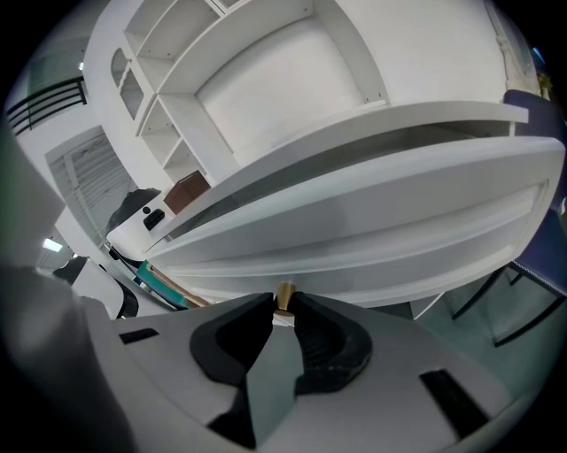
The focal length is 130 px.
Query: Give the 3D distance separating point (x=282, y=103) and point (x=208, y=165). Use cm. Digits only.
Result: 41
Query: Is point (x=208, y=165) or is point (x=163, y=191) the farther one from the camera?
Result: point (x=163, y=191)
Query: How far off is point (x=168, y=188) from whoever took this picture in cm? Digits only.
Result: 89
Query: Which object lies further away from the lens, point (x=178, y=134) or point (x=282, y=103)?
Result: point (x=178, y=134)
